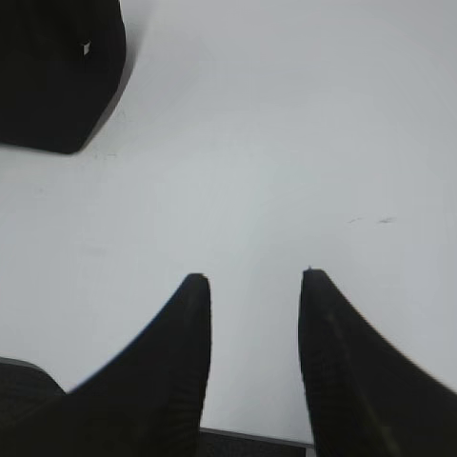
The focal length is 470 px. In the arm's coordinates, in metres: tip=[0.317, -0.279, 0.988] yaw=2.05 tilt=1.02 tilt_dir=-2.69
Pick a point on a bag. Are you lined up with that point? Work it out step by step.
Bag: pixel (36, 71)
Spot straight below the gripper: (237, 440)
Gap right in the picture: about -0.162 m
Gap up in the picture: about 0.255 m
Picture right, in the arm's axes = (cos(yaw), sin(yaw)) = (cos(2.05), sin(2.05)) = (-0.461, 0.887)
Picture up, in the arm's axes = (-sin(yaw), cos(yaw)) = (-0.887, -0.461)
Move = gap right * picture right + gap up * picture up = -0.162 * (-0.461, 0.887) + 0.255 * (-0.887, -0.461) = (-0.152, -0.261) m
Goal = tip + move = (0.317, -0.279) + (-0.152, -0.261) = (0.165, -0.540) m
Distance to move = sqrt((-0.152)^2 + (-0.261)^2) = 0.302 m
Lined up (within 0.02 m)? 0.302 >= 0.02, so no
